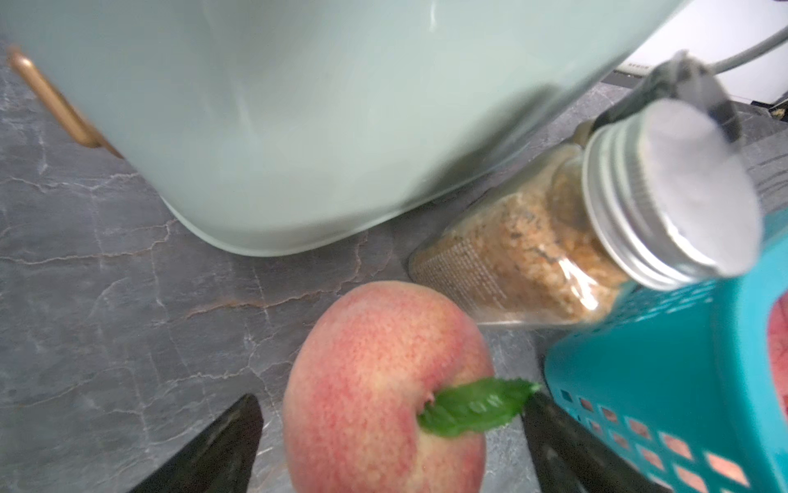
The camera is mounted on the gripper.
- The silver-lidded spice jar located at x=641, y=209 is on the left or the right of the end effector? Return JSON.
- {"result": "right"}
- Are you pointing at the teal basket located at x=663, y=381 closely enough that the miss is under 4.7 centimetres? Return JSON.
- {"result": false}
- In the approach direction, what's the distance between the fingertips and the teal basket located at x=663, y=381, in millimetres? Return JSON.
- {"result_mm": 6}
